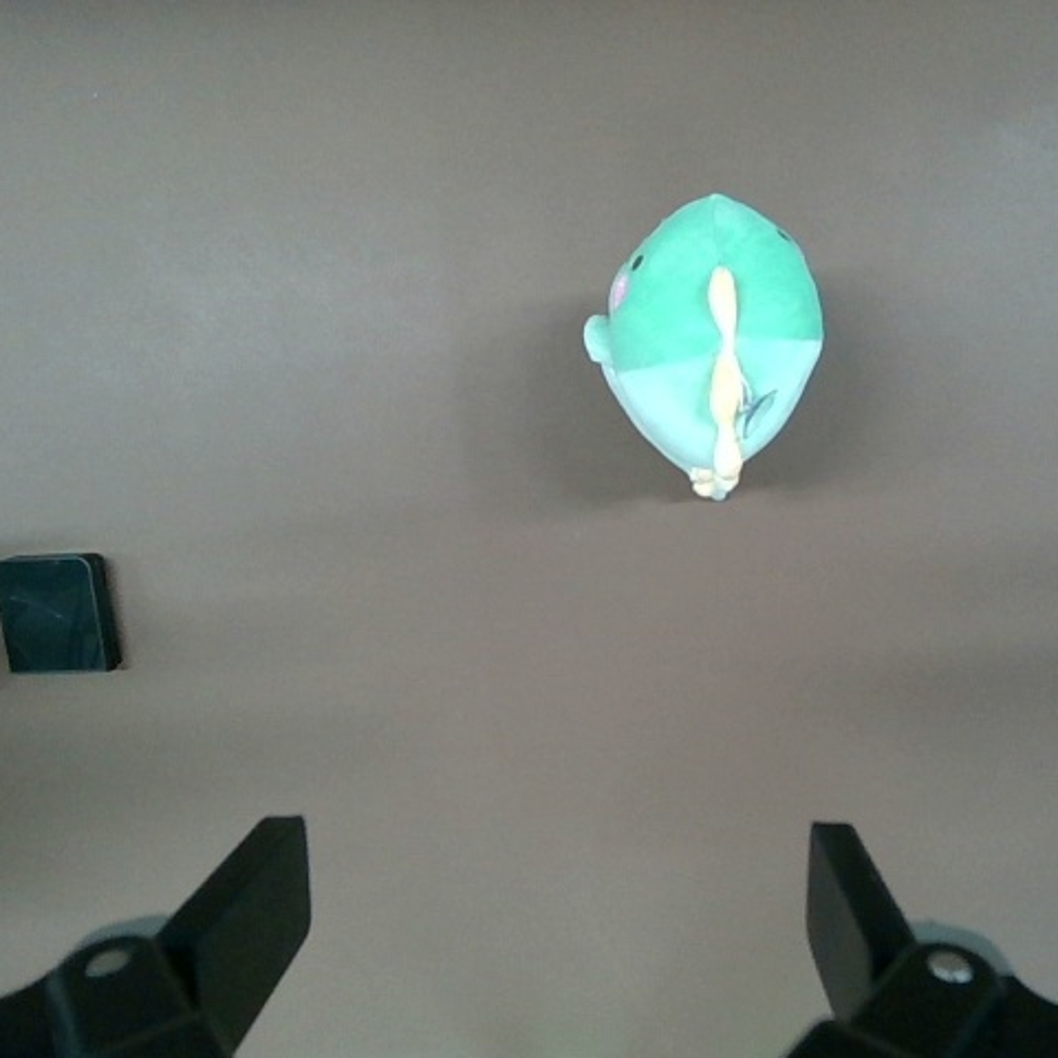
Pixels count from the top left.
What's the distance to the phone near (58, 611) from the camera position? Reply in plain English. Along the camera's viewing axis, the phone near (58, 611) is 591 millimeters out.
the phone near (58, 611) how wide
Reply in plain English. The span of the phone near (58, 611) from edge to edge is 79 millimeters.
